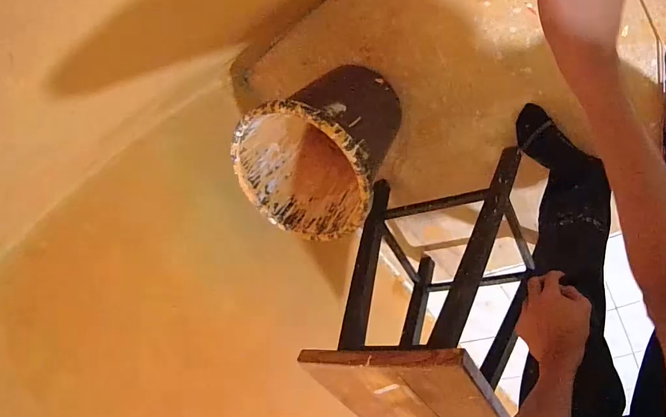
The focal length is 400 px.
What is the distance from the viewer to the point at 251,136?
785mm

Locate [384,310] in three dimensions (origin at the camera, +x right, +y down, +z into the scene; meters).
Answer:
(0.150, 0.315, 1.209)

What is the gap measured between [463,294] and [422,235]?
1.673 feet

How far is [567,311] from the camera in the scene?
412 millimetres

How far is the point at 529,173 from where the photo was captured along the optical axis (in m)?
0.835

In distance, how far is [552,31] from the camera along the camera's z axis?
0.177 meters

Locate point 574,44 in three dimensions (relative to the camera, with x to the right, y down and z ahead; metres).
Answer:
(0.128, -0.089, 0.175)

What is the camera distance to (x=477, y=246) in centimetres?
67.7

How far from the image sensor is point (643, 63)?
1.914 feet

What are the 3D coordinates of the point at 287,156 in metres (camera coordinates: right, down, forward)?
(-0.103, -0.114, 0.892)

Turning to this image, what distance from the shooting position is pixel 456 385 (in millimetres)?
521

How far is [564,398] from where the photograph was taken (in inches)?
12.75

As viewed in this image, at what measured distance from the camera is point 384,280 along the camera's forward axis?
1.236 metres
